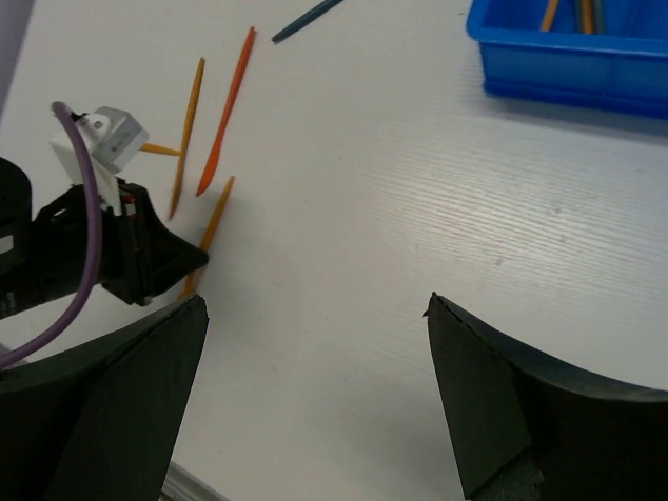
**What distance is there between the surface at <341, 196> and the surface at <552, 154>?**
Best guess: 0.174m.

**distance camera the surface at <107, 61>**
Around 0.541m.

**Looking at this photo, what's the depth of the surface at <341, 196>?**
Close to 0.379m.

**Say the depth of the surface at <384, 292>.**
About 0.352m.

**Depth of the surface at <139, 334> from the viewer?**
Its depth is about 0.101m.

**Say the depth of the surface at <552, 154>.**
Approximately 0.312m.

**How far does the surface at <610, 169> lie from the point of view of this shot?**
Estimated at 0.295m.

